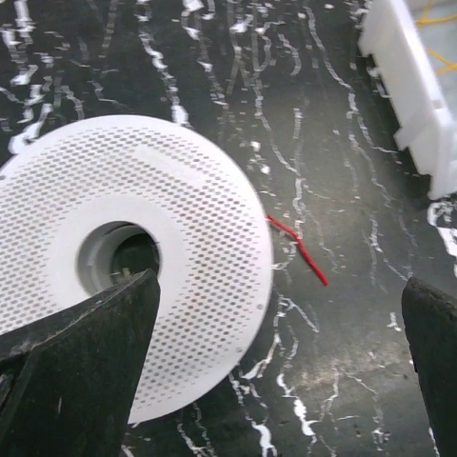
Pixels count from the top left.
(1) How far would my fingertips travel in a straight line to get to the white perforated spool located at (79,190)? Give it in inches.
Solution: Around 7.2 in, I'd say.
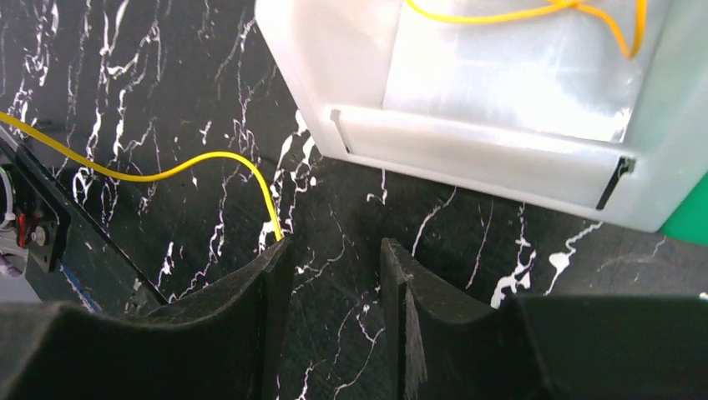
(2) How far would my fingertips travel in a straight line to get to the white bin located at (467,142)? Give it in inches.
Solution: Around 2.6 in, I'd say.
